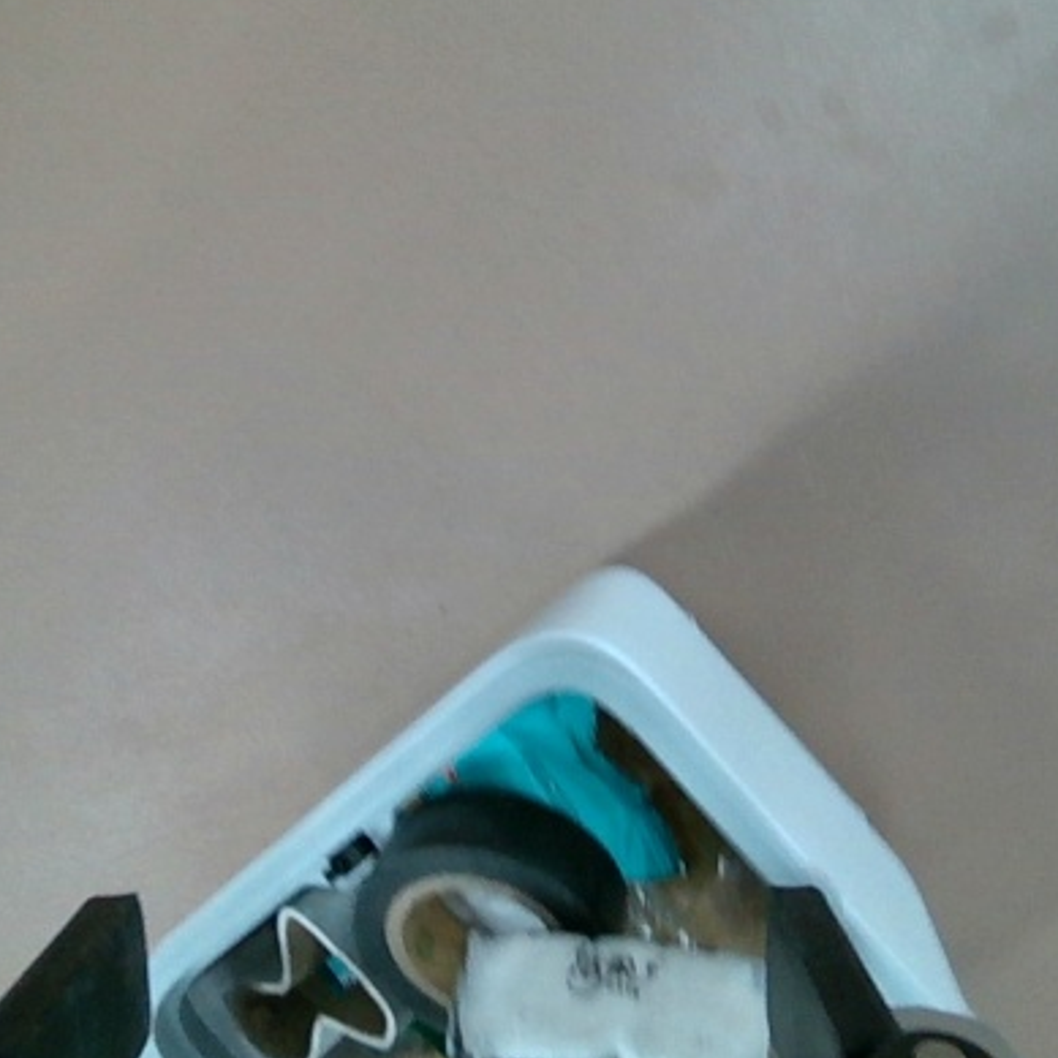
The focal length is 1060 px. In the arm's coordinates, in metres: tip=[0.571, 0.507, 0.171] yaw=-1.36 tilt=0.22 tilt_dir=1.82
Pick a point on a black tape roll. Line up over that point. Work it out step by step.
Black tape roll: at (477, 860)
Spot straight below the gripper: (547, 758)
Error right in the image ~ -0.010 m
Error up in the image ~ -0.015 m
Image right, in the arm's axes = (cos(yaw), sin(yaw)) = (cos(-1.36), sin(-1.36)) = (0.209, -0.978)
Image up, in the arm's axes = (-sin(yaw), cos(yaw)) = (0.978, 0.209)
Move = error right * image right + error up * image up = -0.010 * (0.209, -0.978) + (-0.015) * (0.978, 0.209) = (-0.017, 0.007) m
New position = tip + move = (0.571, 0.507) + (-0.017, 0.007) = (0.554, 0.514) m
Length of the move = sqrt((-0.017)**2 + 0.007**2) = 0.018 m
Lined up before moving (within 0.02 m)? 0.018 < 0.02, so yes
